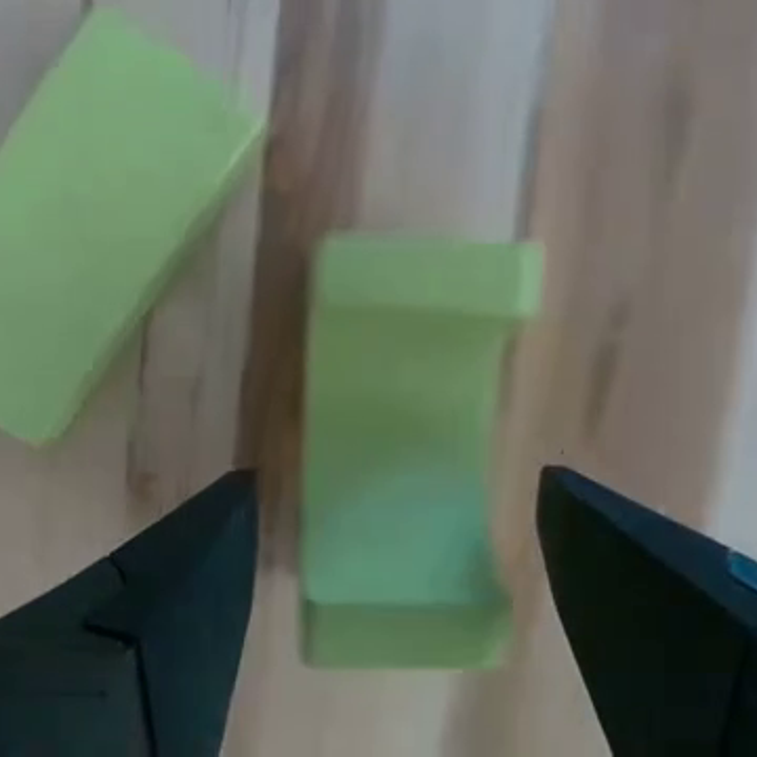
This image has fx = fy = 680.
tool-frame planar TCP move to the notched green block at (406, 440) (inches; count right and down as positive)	[0.0, -0.4]
